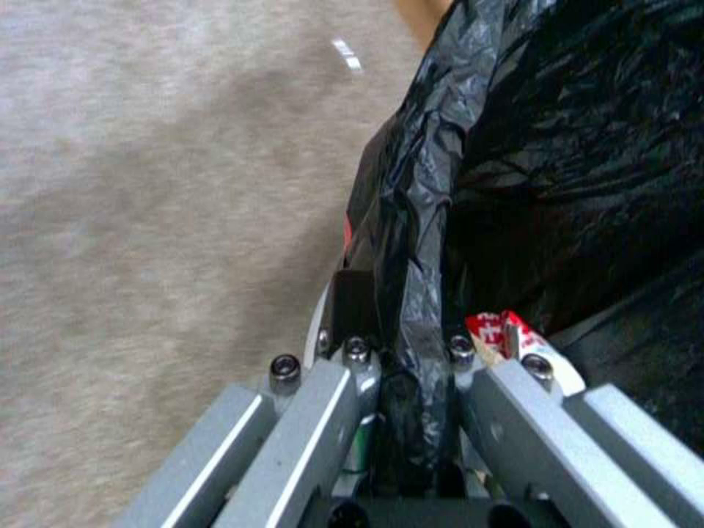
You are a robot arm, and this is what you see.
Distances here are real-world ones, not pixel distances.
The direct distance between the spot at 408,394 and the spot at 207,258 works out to 26.9cm.
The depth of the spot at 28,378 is 24.0cm.
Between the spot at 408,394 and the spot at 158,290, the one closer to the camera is the spot at 408,394.
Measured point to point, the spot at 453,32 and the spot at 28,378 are 30.4cm apart.
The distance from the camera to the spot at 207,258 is 31.7cm.
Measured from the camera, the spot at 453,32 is 12.3cm away.
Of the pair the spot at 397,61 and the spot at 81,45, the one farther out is the spot at 397,61.
